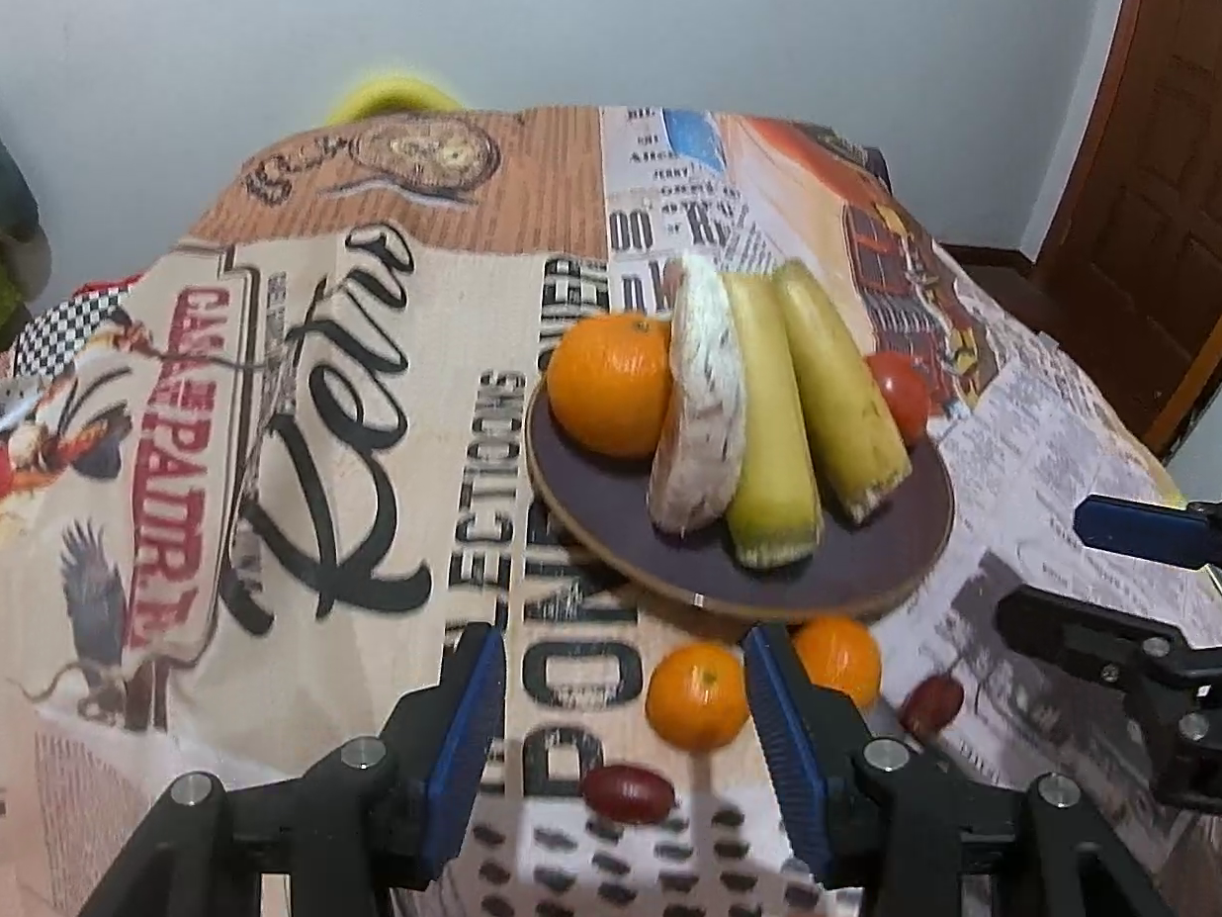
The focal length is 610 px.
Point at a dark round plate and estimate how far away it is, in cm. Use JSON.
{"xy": [865, 570], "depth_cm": 22.5}
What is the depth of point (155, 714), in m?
0.144
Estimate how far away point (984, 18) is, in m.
1.100
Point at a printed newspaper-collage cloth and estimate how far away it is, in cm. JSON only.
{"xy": [201, 561], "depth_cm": 20.3}
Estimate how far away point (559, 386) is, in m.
0.240
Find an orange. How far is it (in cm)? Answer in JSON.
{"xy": [607, 378], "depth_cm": 23.1}
